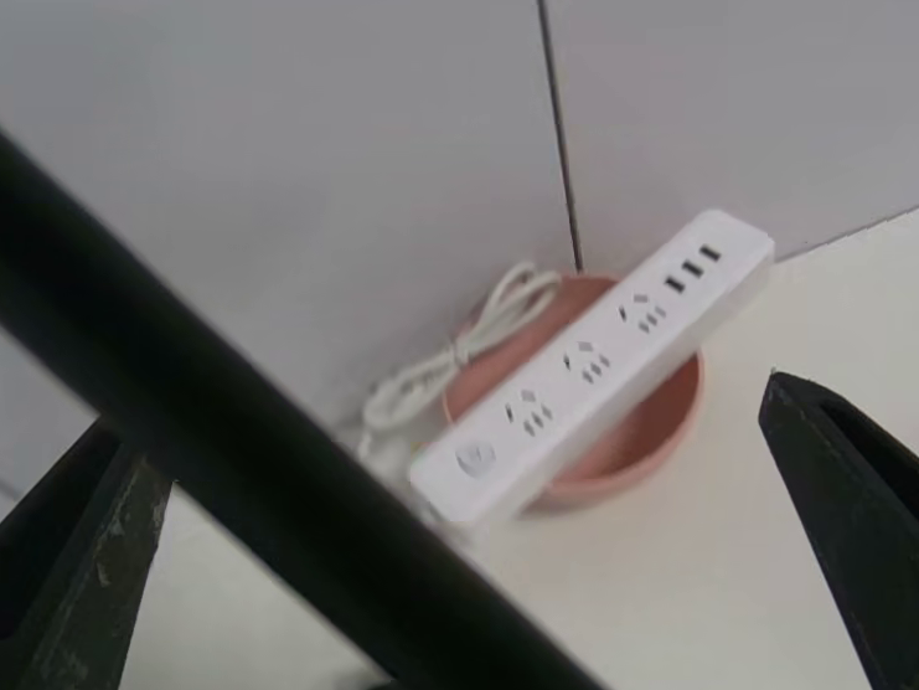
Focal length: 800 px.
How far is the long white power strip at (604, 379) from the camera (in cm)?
42.8
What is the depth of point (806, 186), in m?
0.50
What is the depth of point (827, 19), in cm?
40.8
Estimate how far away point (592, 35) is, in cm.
38.5
